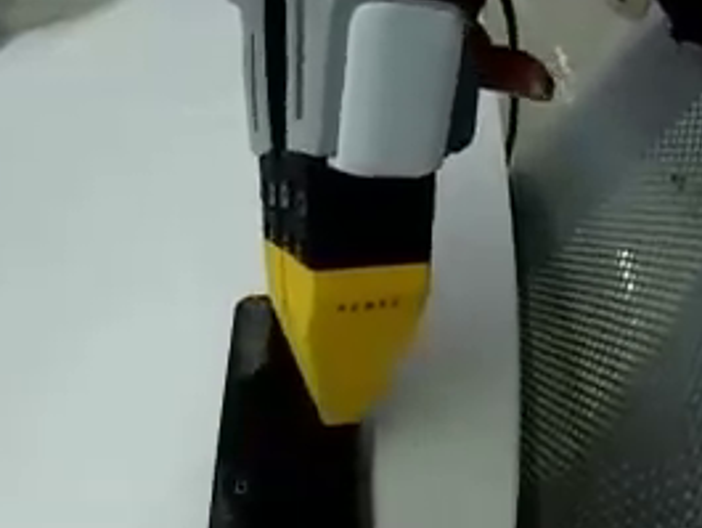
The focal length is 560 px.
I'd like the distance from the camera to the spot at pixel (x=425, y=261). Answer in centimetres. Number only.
10.6
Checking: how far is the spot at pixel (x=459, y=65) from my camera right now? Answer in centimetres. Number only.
8.6
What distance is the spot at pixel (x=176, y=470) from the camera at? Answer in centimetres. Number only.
14.6
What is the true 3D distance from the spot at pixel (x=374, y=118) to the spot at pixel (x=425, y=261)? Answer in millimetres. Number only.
32
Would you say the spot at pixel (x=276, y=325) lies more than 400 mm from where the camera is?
no
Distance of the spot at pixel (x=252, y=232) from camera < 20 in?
yes
